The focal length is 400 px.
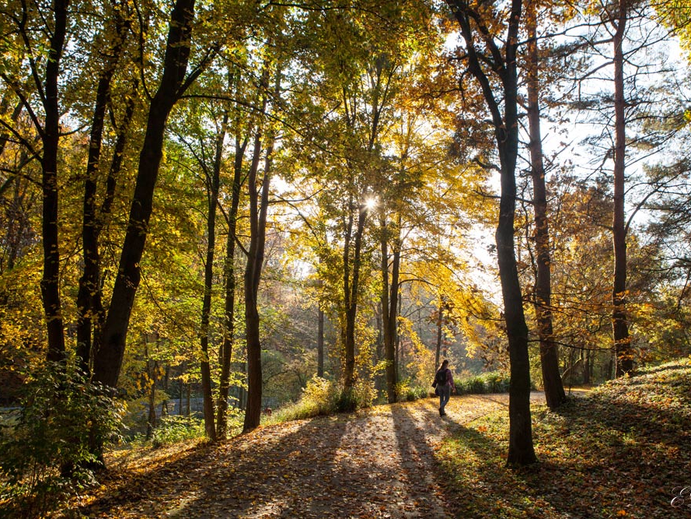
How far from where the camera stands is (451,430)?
9.81 meters

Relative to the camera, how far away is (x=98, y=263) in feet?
22.4

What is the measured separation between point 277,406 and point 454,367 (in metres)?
24.8

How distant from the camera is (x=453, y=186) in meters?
13.6

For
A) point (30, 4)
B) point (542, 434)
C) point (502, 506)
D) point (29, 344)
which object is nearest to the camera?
point (502, 506)

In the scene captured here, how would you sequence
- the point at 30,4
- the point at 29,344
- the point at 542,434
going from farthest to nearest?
the point at 29,344 → the point at 542,434 → the point at 30,4

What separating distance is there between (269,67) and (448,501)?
8.16 m

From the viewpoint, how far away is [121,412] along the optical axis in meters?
5.01

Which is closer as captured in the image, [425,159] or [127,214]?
[127,214]

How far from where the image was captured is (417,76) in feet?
42.0

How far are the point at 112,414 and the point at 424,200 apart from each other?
11.1 meters

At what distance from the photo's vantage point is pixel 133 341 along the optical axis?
1346 cm

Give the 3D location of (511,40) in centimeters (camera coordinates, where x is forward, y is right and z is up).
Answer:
(698, 295, 386)

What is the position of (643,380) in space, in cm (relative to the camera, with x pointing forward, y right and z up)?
(859, 655, -264)

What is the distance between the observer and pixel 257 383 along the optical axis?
37.9 ft

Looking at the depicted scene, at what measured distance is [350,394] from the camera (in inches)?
529

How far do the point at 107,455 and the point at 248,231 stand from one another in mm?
8406

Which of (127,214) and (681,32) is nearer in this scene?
(127,214)

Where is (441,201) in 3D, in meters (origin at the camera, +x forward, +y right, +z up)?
(13.86, 3.38, 2.02)

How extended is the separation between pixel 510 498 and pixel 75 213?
865 cm

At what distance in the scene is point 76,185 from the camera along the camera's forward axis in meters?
7.51

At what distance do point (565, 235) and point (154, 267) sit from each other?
8.95 m

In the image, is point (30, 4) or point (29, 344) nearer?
point (30, 4)
